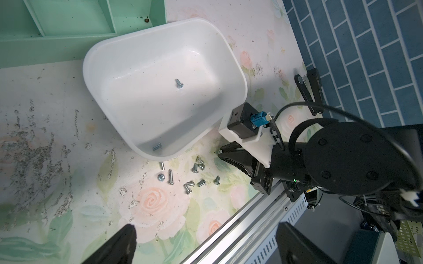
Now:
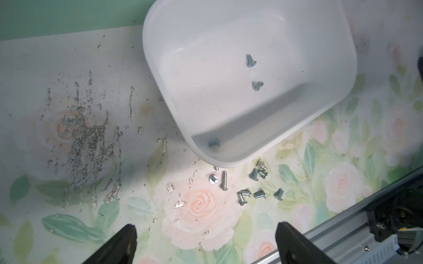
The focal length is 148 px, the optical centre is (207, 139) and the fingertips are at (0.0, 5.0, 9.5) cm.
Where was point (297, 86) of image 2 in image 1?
[217, 99]
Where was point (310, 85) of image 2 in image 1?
[225, 98]
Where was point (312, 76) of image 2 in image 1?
[225, 91]
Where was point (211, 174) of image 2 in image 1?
[159, 174]
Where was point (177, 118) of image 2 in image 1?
[121, 132]
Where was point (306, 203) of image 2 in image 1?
[239, 184]
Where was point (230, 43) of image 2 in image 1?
[161, 71]
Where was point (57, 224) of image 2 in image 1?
[1, 248]
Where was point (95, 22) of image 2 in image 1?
[34, 59]
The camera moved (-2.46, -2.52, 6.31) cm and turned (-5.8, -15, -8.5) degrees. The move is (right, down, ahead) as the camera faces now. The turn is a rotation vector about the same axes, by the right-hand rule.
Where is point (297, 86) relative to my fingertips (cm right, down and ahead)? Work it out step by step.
Same point in image 1: (217, 99)
Lens distortion: small
Corrected for the turn = (217, 99) rotated by (5.8, 15, 8.5) degrees = (266, 85)
Parallax in x = 266 − 297 = -31 px
Pixels from centre = 266 − 207 = 59 px
Depth = (focal length × move right − pixels from centre × move ahead) / parallax = (148 × (-2.46) − 59 × 6.31) / (-31) = (-364.08 − 372.29) / (-31) = -736.37 / (-31) = 23.8 cm
Right of the camera ≈ 14.6 cm
Down from the camera ≈ -8.0 cm
Offset = (right, down, depth) − fingertips = (14.6, -8.0, 23.8) − (0.0, 5.0, 9.5) = (14.6, -13.0, 14.3) cm
Between the fingers? no
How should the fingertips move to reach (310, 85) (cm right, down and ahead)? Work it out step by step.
Same point in image 1: (225, 98)
Lens distortion: small
Corrected for the turn = (225, 98) rotated by (5.8, 15, 8.5) degrees = (276, 84)
Parallax in x = 276 − 310 = -34 px
Pixels from centre = 276 − 207 = 69 px
Depth = (focal length × move right − pixels from centre × move ahead) / parallax = (148 × (-2.46) − 69 × 6.31) / (-34) = (-364.08 − 435.39) / (-34) = -799.47 / (-34) = 23.5 cm
Right of the camera ≈ 16.4 cm
Down from the camera ≈ -8.0 cm
Offset = (right, down, depth) − fingertips = (16.4, -8.0, 23.5) − (0.0, 5.0, 9.5) = (16.4, -13.0, 14.0) cm
Between the fingers? no
